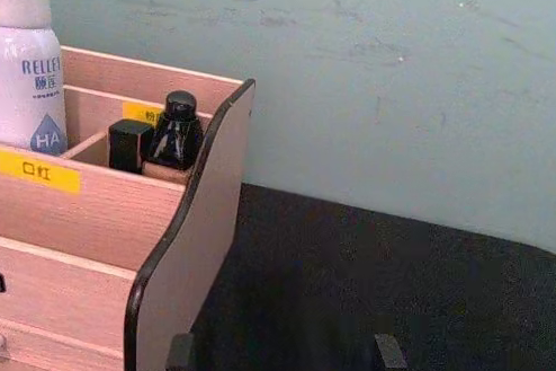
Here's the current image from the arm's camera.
Q: What's the depth to the black cap at pixel 180,107 (centimetres)? Roughly is fine.
A: About 24 cm.
Q: I'd like the distance from the camera to the white bottle at pixel 15,45. [centimetres] Roughly is fine.
A: About 23 cm.
Q: Need depth of the small dark bottle at pixel 178,133 from the camera. [centimetres] Roughly is fine.
A: About 24 cm.
Q: how far the black cap at pixel 180,107 from the white bottle at pixel 15,45
[centimetres] Roughly is fine.
A: About 9 cm.
